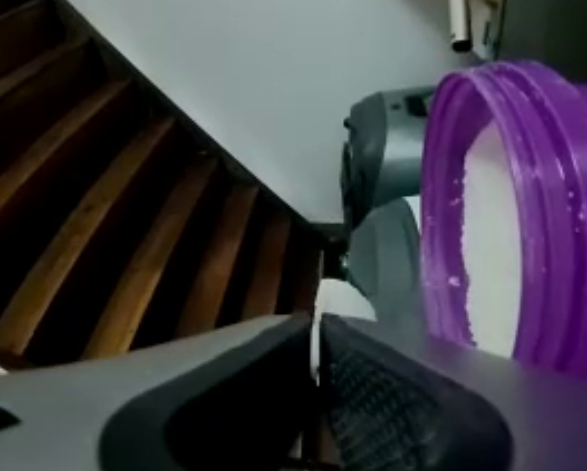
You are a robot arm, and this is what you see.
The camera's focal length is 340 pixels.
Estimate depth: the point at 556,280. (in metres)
Roughly 0.079m.
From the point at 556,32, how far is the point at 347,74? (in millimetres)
Roughly 1173mm.
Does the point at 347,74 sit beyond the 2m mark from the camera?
No.
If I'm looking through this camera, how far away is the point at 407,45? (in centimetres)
Roughly 116.8cm.
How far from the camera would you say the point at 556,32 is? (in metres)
Roughly 0.233m.
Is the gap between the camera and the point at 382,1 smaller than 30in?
No.
